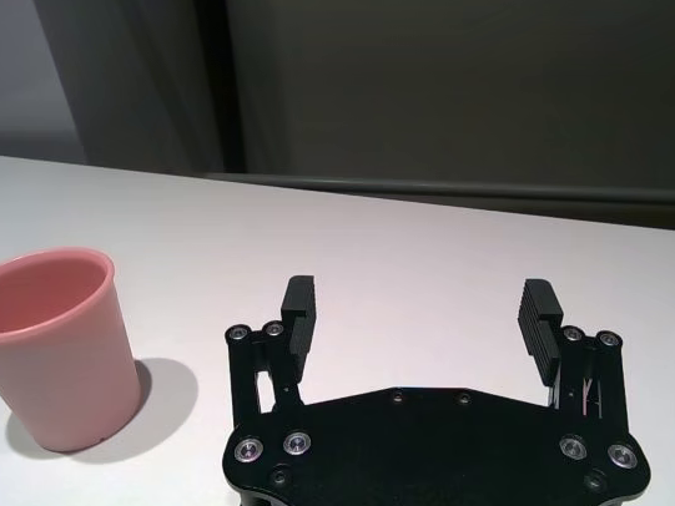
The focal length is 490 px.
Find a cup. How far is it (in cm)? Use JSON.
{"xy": [60, 365], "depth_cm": 21.5}
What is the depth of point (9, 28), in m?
0.553
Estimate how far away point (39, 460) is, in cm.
23.9
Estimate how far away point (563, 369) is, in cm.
13.5
